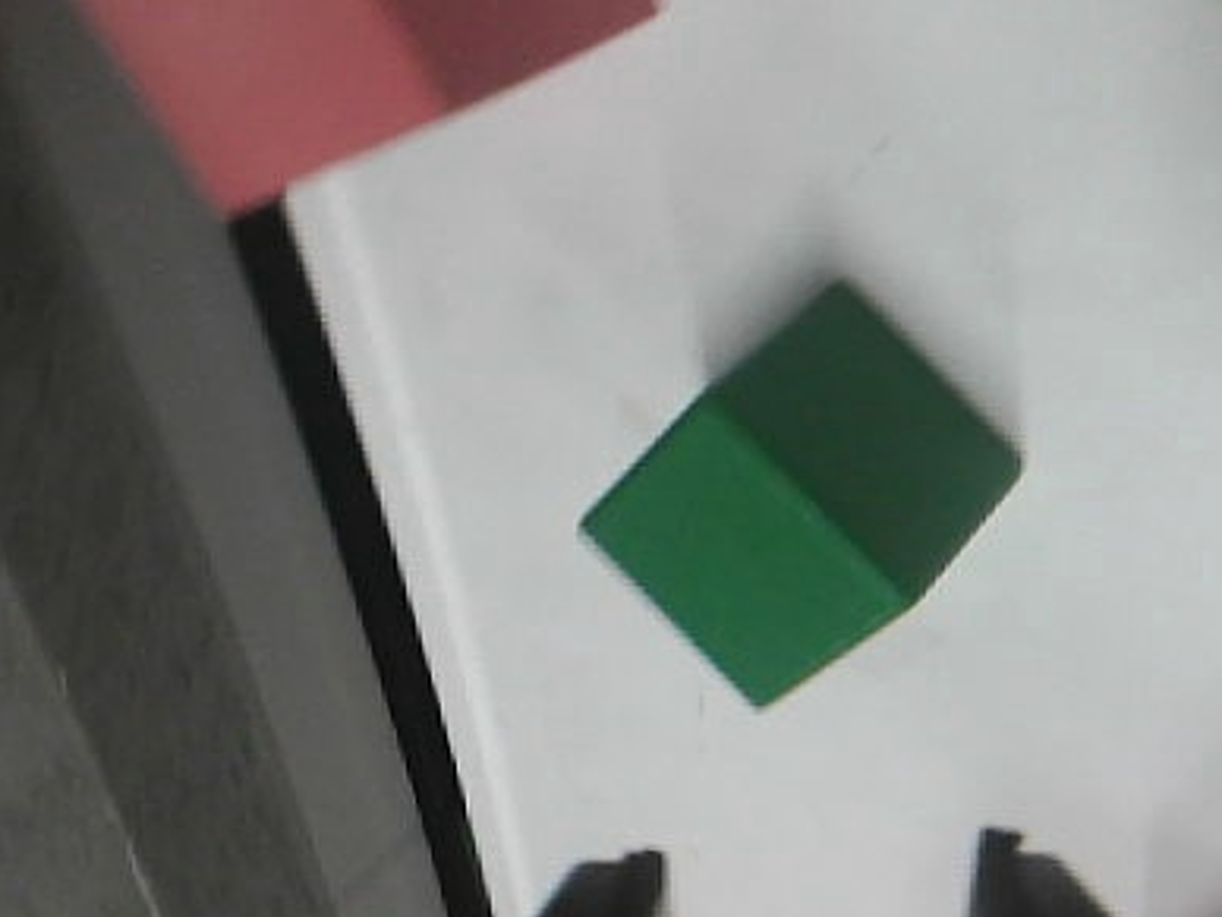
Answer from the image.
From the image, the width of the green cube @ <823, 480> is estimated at 6.1 cm.
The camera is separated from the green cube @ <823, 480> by 24.1 cm.
